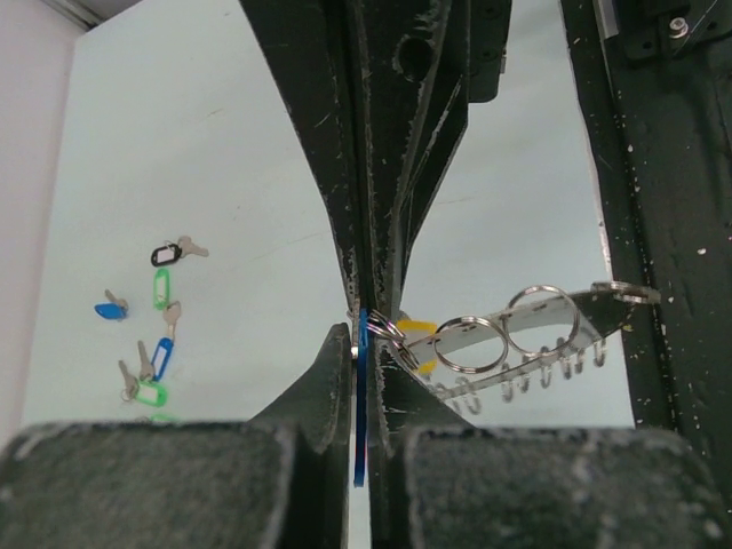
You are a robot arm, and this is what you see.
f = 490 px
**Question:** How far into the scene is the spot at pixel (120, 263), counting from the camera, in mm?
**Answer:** approximately 608 millimeters

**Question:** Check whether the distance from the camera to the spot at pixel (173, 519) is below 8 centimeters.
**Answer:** yes

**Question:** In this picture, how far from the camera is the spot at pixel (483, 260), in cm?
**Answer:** approximately 39.7 centimeters

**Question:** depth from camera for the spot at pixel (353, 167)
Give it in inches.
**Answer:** approximately 4.9 inches

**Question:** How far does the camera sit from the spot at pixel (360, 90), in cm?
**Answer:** approximately 11.3 centimeters

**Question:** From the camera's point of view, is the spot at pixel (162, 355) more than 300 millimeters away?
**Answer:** yes

